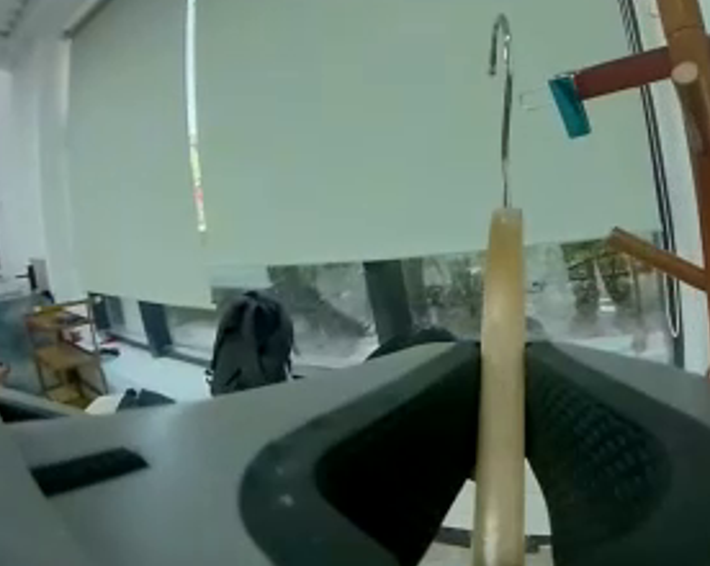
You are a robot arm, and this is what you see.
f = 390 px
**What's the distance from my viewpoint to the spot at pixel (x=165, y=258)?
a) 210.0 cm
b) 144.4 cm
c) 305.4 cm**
a) 210.0 cm

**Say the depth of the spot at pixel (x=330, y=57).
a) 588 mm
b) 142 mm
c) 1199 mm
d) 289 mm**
c) 1199 mm

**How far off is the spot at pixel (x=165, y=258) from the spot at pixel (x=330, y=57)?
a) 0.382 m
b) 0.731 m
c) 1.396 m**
c) 1.396 m

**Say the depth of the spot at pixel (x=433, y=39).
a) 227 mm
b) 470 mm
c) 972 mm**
c) 972 mm

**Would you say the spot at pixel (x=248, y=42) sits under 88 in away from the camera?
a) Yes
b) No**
a) Yes

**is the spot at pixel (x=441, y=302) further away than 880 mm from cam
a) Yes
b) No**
a) Yes

